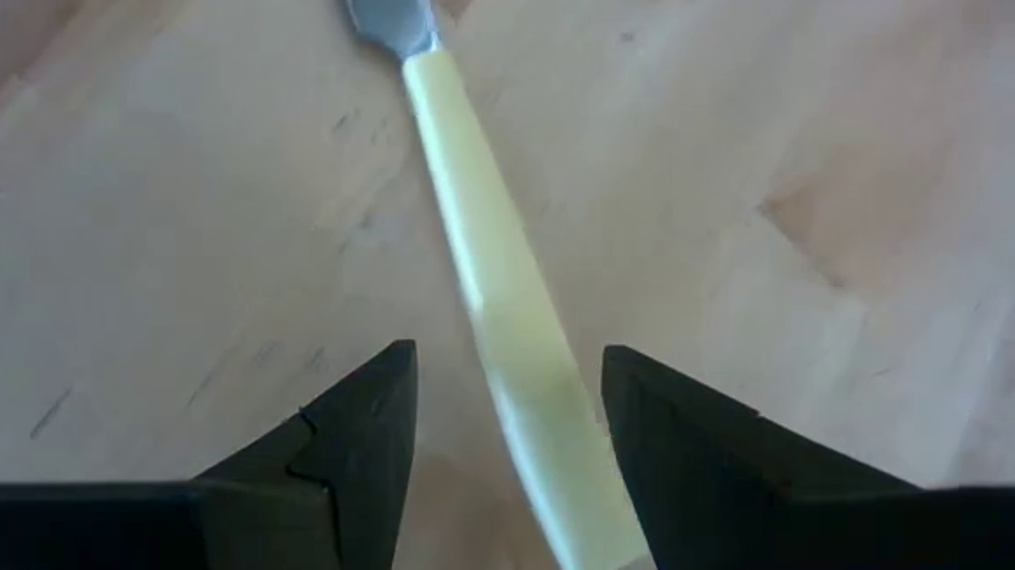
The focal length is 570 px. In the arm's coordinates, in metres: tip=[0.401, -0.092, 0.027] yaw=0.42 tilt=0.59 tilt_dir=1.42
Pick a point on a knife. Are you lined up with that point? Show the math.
Knife: at (508, 322)
Where the gripper would land: (497, 365)
Error right in the image ≈ 0.002 m
Error up in the image ≈ 0.009 m
Image right, in the arm's axes = (cos(yaw), sin(yaw)) = (cos(0.42), sin(0.42)) = (0.913, 0.408)
Image up, in the arm's axes = (-sin(yaw), cos(yaw)) = (-0.408, 0.913)
Move = error right × image right + error up × image up = 0.002 × (0.913, 0.408) + 0.009 × (-0.408, 0.913) = (-0.002, 0.009) m
Goal = tip + move = (0.401, -0.092) + (-0.002, 0.009) = (0.399, -0.083) m
Distance to move = √((-0.002)² + 0.009²) = 0.009 m
Lined up (within 0.02 m)? 0.009 < 0.02, so yes
